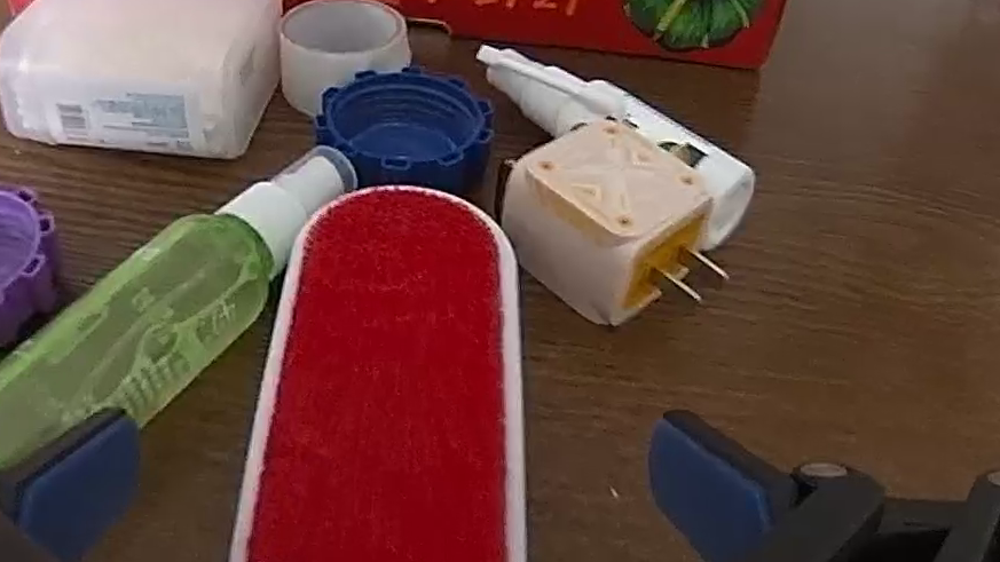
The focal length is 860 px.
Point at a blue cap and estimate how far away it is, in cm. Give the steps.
Position in the image: (402, 125)
Opposite edges: (313, 119), (494, 138)
Size in the image = √((494 - 313)² + (138 - 119)²) = 182 px
True size ≈ 5.5 cm
Distance from the camera = focal length × true size / size in the image = 860 × 5.5 / 182 = 26.0 cm
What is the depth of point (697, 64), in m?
0.330
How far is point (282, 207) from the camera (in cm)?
21.8
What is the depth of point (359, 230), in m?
0.207
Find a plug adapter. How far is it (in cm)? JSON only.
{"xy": [608, 221], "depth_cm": 20.6}
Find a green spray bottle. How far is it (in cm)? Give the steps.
Position in the image: (134, 307)
Opposite edges: (116, 266), (203, 371)
Size in the image = √((203 - 116)² + (371 - 266)²) = 136 px
True size ≈ 3.2 cm
Distance from the camera = focal length × true size / size in the image = 860 × 3.2 / 136 = 20.2 cm
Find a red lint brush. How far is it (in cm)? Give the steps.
Position in the image: (386, 421)
Opposite edges: (254, 423), (524, 470)
Size in the image = √((524 - 254)² + (470 - 423)²) = 274 px
True size ≈ 5.5 cm
Distance from the camera = focal length × true size / size in the image = 860 × 5.5 / 274 = 17.3 cm
